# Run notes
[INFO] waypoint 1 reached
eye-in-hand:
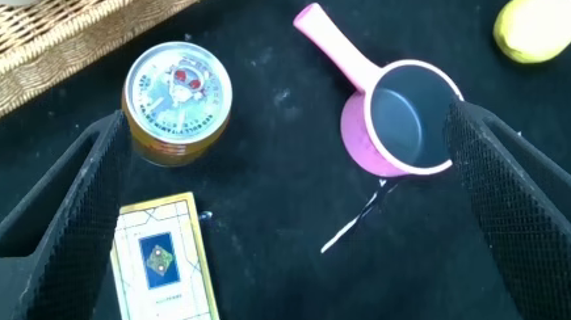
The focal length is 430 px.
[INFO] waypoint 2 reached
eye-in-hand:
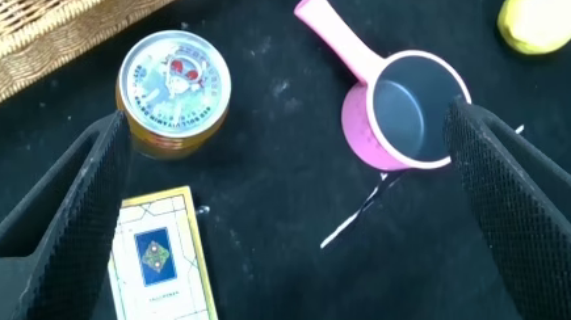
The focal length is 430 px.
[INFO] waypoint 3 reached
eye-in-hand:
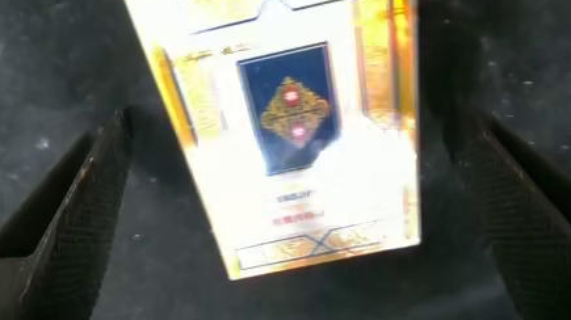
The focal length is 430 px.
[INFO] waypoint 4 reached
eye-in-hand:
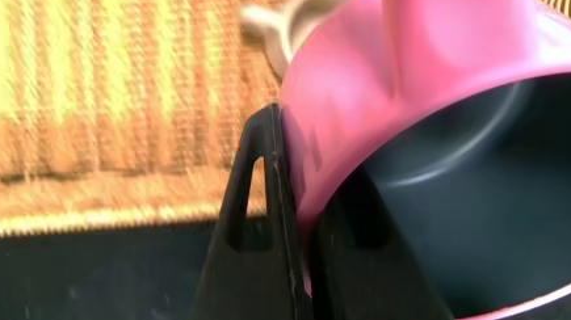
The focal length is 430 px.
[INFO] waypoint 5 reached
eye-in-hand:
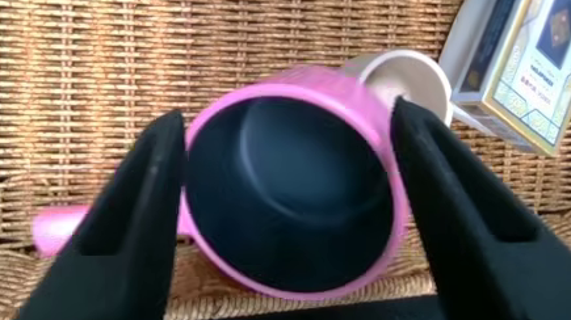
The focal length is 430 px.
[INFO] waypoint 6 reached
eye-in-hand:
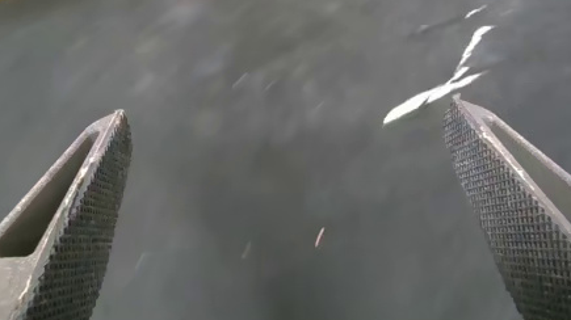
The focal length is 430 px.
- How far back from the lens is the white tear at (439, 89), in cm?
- Depth: 36.6 cm.
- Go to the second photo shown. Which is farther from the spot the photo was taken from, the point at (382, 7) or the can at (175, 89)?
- The point at (382, 7) is the more distant one.
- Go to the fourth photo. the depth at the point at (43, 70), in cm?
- Estimated at 22.0 cm.
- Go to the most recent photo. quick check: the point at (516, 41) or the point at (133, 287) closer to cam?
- It's the point at (133, 287).
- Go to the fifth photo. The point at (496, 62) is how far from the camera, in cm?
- About 20.2 cm.
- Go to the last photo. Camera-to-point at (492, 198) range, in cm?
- About 10.2 cm.
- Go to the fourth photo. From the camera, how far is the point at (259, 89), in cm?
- Maybe 25.6 cm.
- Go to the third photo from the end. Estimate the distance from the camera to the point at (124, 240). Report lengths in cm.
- I'd say 25.3 cm.
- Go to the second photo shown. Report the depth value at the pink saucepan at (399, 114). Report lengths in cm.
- Maybe 36.2 cm.
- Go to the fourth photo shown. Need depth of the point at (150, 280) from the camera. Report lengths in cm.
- It's roughly 26.1 cm from the lens.
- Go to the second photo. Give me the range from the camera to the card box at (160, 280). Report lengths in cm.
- About 27.8 cm.
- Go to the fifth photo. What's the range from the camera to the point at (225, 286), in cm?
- 17.8 cm or so.
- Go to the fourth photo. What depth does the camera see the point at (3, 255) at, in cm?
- 23.4 cm, roughly.
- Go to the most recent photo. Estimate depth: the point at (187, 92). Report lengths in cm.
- It's about 33.2 cm away.
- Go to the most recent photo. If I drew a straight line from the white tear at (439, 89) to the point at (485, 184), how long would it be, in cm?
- Somewhere around 28.2 cm.
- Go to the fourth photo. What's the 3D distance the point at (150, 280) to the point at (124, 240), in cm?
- Approximately 3.0 cm.
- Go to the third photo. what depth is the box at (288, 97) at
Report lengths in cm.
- About 10.1 cm from the camera.
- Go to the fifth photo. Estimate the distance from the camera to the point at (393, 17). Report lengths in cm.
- Roughly 24.1 cm from the viewpoint.
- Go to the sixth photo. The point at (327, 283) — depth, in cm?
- The camera is 33.0 cm from the point at (327, 283).
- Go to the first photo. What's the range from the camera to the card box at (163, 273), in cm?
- Roughly 28.6 cm.
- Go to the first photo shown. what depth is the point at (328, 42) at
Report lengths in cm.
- 29.8 cm or so.
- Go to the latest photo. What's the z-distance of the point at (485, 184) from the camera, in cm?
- 10.5 cm from the camera.
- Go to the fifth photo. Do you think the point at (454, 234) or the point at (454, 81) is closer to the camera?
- Looks like the point at (454, 234).
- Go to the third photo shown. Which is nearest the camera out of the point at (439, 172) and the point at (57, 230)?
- Should be the point at (57, 230).
